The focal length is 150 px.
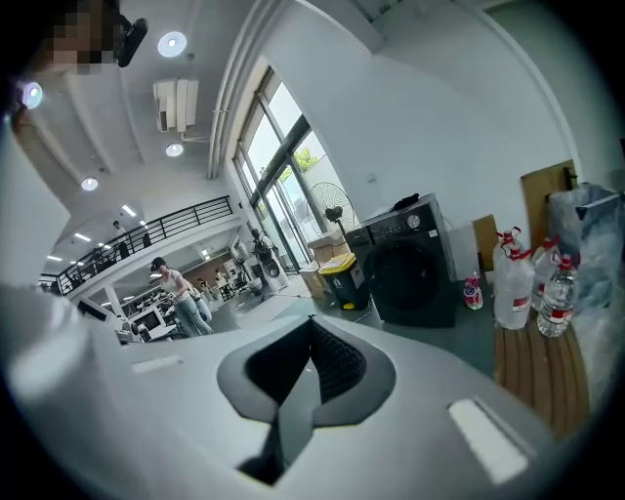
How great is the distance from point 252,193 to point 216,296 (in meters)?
4.862

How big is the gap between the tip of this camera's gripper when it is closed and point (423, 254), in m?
0.884

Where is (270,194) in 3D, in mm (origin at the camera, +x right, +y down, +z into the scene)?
(-1098, -1364, 3793)

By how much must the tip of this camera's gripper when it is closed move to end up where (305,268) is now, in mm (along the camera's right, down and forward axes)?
(-99, 315, 2251)

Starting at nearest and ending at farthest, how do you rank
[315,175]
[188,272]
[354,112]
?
[354,112]
[315,175]
[188,272]

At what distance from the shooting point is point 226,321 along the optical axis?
2.957 metres

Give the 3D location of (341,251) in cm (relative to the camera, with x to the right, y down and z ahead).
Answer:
(44.9, 9.3, 220.8)

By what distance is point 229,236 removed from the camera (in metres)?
5.897

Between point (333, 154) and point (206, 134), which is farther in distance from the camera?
point (206, 134)

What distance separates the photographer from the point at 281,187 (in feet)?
11.050

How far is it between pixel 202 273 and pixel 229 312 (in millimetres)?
3910

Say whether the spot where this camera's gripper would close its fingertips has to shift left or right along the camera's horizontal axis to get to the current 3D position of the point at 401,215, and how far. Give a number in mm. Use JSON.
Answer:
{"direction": "right", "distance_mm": 507}

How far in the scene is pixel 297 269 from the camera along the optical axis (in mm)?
4136

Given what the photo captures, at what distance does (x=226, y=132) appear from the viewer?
3.548 meters

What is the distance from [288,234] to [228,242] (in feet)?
13.061

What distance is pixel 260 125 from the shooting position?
9.861 feet

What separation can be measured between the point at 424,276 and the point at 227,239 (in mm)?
6873

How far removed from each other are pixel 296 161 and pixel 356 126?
63.26 inches

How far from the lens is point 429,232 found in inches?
26.02

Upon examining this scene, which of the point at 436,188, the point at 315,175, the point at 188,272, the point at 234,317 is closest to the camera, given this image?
the point at 436,188

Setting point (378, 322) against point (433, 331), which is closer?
point (433, 331)

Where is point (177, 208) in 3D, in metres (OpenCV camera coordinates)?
(-4.840, -1.326, 4.141)

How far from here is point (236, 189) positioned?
463.6 cm

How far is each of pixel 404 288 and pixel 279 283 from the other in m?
3.032

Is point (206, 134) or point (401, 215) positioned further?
point (206, 134)

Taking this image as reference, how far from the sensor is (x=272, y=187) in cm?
355.6

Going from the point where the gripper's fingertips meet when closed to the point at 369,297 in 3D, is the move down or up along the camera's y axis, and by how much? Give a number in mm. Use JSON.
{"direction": "down", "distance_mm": 536}
